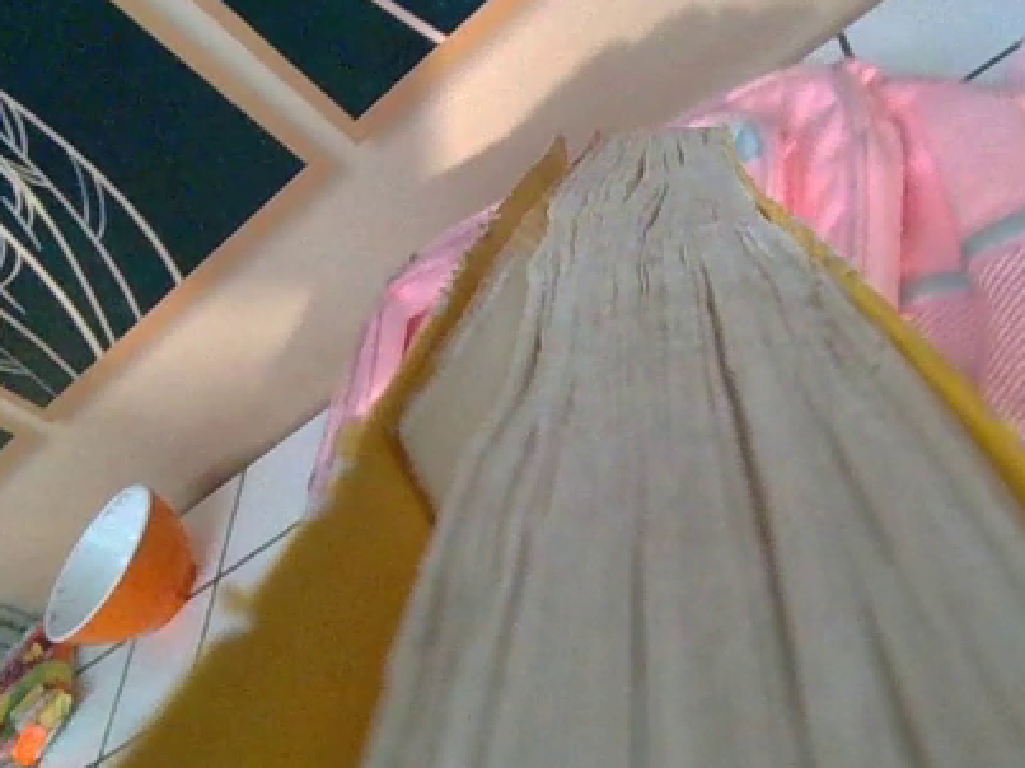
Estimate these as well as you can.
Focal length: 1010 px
Question: If the camera were level and pointing due south, would the bowl located at (125, 583) be toward the east or west?
a) east
b) west
Answer: a

Question: Should a centred tool travel away from or towards the right side of the frame to grab the bowl located at (125, 583)?
a) away from
b) towards
Answer: a

